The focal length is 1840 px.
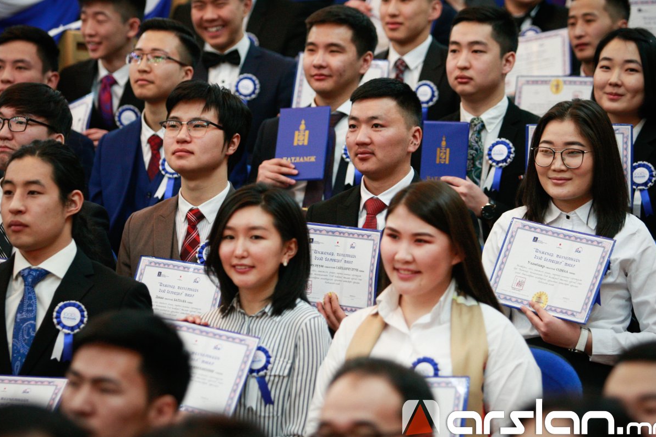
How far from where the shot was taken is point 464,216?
21.4 ft

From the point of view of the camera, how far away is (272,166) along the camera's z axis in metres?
9.89

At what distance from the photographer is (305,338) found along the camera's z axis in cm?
694

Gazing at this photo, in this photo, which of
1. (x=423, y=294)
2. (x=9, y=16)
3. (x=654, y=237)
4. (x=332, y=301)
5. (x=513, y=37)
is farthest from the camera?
(x=9, y=16)

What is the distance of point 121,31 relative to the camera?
1385cm

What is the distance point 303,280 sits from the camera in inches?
291

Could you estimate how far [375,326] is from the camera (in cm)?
649

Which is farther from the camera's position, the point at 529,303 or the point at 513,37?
the point at 513,37

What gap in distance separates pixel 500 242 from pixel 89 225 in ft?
6.50

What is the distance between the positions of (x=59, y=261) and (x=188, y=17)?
763 cm

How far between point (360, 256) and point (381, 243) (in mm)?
977

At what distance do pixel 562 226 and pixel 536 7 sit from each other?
6.46 metres

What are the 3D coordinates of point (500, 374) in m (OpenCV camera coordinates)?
(0.57, 0.52, 6.11)

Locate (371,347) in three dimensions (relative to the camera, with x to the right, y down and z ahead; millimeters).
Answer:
(152, 449, 6370)

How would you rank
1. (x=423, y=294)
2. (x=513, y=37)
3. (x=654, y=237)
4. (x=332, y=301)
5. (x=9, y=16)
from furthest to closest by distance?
1. (x=9, y=16)
2. (x=513, y=37)
3. (x=654, y=237)
4. (x=332, y=301)
5. (x=423, y=294)

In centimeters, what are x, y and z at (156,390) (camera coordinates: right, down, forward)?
(-50, 50, 536)

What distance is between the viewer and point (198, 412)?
6399mm

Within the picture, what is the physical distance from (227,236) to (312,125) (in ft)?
8.89

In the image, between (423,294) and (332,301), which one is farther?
(332,301)

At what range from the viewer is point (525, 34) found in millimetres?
13801

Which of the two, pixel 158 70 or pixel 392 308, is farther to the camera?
pixel 158 70

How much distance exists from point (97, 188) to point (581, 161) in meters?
4.12

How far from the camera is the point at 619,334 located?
7.57m
